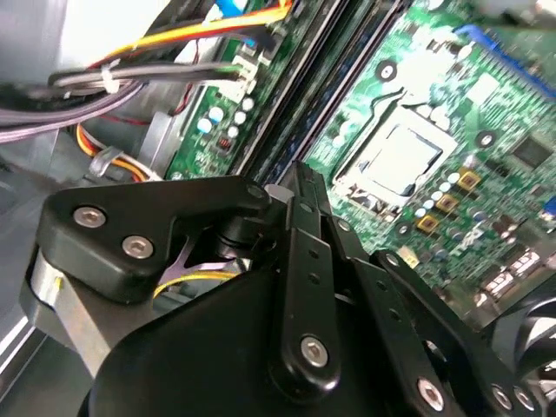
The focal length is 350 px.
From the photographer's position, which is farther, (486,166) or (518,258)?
(518,258)

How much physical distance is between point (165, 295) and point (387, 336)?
247 mm

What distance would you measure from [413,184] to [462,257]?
0.079 metres

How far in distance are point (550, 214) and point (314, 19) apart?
19.6 centimetres

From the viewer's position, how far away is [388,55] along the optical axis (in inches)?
7.10

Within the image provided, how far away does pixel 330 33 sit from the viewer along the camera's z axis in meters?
0.176

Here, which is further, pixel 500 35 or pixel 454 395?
pixel 500 35

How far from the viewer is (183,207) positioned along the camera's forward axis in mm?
93

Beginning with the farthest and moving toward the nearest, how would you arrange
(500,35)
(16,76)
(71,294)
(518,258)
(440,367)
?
(518,258), (16,76), (500,35), (440,367), (71,294)

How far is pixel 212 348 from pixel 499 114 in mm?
208

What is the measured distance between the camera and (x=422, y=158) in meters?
0.205

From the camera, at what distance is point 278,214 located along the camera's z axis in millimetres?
123

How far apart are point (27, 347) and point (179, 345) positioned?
157 millimetres

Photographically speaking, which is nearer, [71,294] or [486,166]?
[71,294]

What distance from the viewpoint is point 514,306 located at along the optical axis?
0.203m

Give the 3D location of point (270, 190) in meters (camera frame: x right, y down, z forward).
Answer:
(-0.003, -0.006, 0.136)

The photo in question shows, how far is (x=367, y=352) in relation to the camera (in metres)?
0.080

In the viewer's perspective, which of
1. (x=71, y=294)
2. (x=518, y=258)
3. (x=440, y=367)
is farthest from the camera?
(x=518, y=258)

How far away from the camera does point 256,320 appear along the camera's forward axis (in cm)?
7.4

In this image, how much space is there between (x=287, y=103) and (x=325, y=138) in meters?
0.032

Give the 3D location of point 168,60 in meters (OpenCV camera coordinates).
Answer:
(-0.045, -0.060, 0.141)

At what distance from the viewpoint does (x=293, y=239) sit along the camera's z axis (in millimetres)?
96

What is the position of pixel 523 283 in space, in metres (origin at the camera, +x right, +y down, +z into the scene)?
(0.174, 0.055, 0.240)
